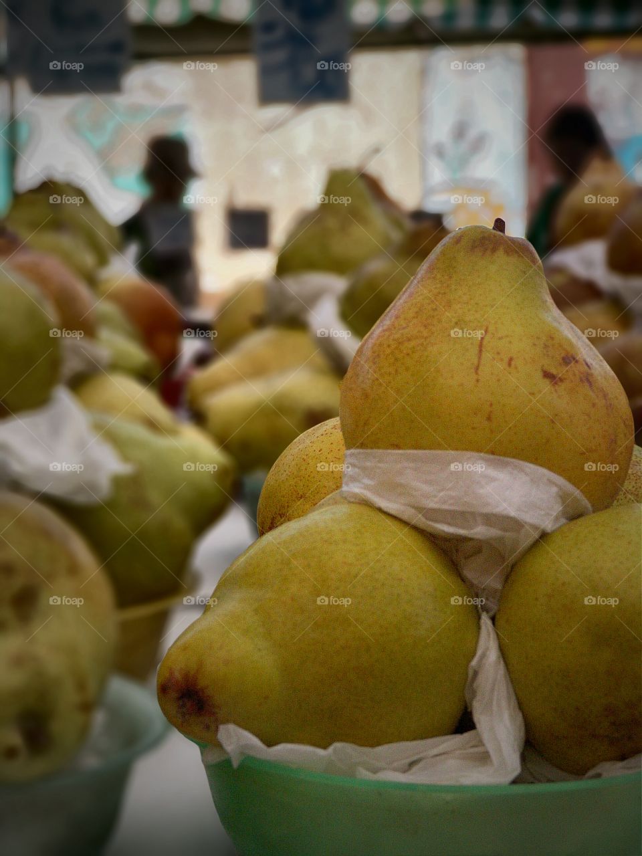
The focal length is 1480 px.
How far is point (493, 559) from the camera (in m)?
0.475
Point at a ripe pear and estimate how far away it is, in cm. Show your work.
Location: (327, 638)
Edges: (158, 682), (471, 605)
Span in pixels = sqrt((471 - 158)**2 + (682 - 605)**2) = 322 px
Actual span ~ 9.8 cm
Depth = focal length * actual span / span in pixels = 1480 * 9.8 / 322 = 45.0 cm
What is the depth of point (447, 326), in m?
0.477
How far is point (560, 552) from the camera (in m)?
0.456
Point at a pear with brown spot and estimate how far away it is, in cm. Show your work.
Location: (489, 369)
Edges: (384, 315), (632, 443)
Span in pixels = sqrt((632 - 384)**2 + (443 - 315)**2) = 279 px
Actual span ~ 9.0 cm
Depth = focal length * actual span / span in pixels = 1480 * 9.0 / 279 = 47.7 cm
